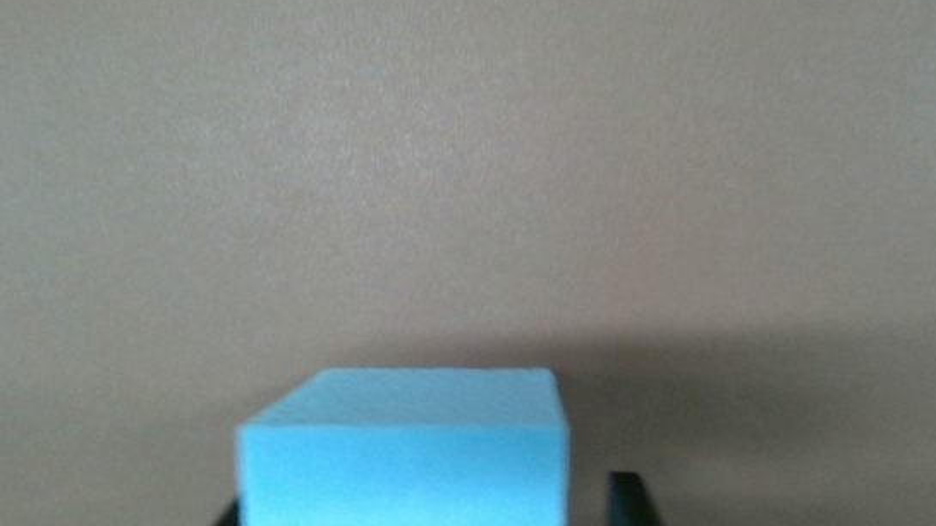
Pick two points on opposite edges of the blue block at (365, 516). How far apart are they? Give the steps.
True span ≈ 5.6 cm
Endpoints: (241, 516), (564, 516)
Span in pixels = 564 - 241 = 323 px
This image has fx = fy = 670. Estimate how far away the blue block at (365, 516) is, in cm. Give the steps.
Depth = focal length × true span / span in pixels = 670 × 5.6 / 323 = 11.6 cm
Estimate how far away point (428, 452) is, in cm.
11.3
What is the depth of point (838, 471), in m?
0.175
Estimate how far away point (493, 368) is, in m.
0.175
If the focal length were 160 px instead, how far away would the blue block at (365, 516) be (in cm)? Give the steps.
Depth = focal length × true span / span in pixels = 160 × 5.6 / 323 = 2.8 cm
